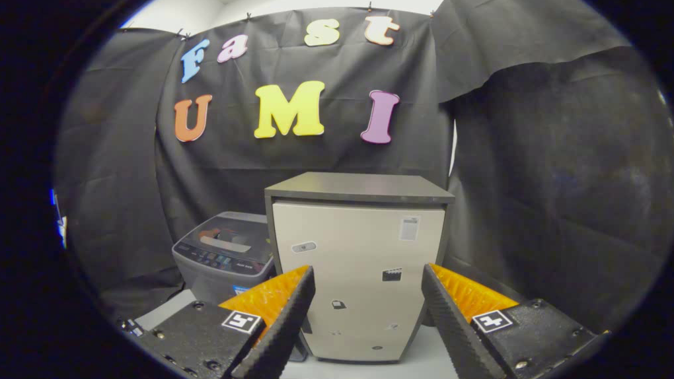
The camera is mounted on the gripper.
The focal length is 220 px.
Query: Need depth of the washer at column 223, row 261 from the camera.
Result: The depth is 52.7 centimetres.
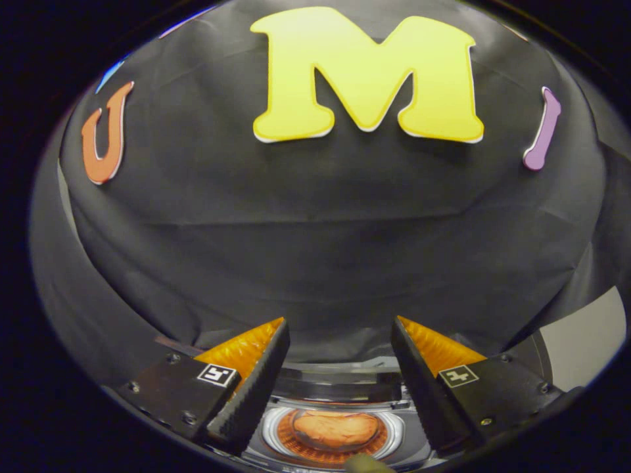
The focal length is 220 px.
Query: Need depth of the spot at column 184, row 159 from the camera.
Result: The depth is 29.7 centimetres.
